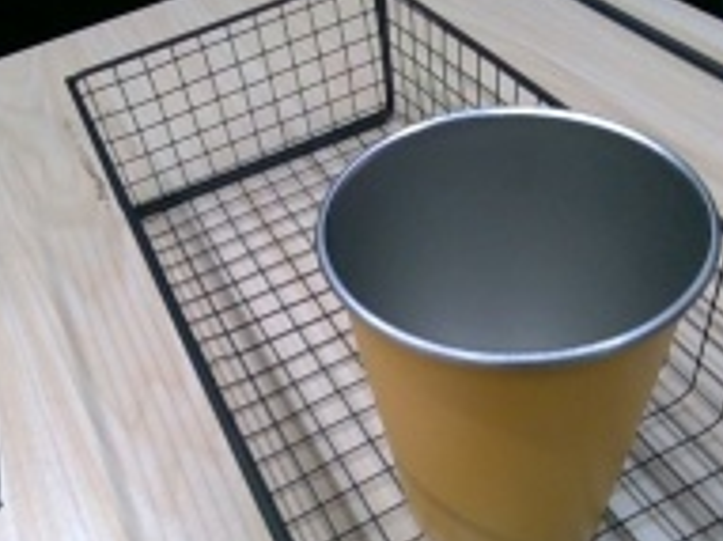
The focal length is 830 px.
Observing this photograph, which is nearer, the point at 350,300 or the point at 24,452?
the point at 350,300

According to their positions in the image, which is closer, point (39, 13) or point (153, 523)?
point (153, 523)

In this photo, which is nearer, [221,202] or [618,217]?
[618,217]

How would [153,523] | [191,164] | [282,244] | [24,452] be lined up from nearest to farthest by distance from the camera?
1. [153,523]
2. [24,452]
3. [282,244]
4. [191,164]

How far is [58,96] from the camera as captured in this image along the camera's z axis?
486 mm

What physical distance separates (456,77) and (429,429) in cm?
30.0

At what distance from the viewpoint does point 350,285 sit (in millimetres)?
202

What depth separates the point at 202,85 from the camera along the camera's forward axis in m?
0.476

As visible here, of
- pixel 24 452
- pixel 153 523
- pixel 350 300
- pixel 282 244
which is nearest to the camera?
pixel 350 300

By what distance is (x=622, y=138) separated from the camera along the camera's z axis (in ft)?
0.661

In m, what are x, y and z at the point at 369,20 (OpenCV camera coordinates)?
(0.004, -0.153, 0.505)

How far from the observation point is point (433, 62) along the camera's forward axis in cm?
46.3

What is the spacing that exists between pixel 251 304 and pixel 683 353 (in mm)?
165

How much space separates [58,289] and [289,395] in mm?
128

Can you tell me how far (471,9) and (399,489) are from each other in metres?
0.331

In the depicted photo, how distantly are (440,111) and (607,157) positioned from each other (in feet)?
0.744

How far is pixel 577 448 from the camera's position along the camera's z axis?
181 millimetres

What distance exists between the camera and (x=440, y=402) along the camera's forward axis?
171mm

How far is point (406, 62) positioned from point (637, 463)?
0.277 meters

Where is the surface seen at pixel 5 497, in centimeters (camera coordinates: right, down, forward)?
(-12.5, 8.0, 28.0)

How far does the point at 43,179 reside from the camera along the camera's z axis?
0.422m

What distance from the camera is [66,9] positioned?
971 mm

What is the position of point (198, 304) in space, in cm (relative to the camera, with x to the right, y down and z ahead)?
(-6.9, 1.4, 34.2)
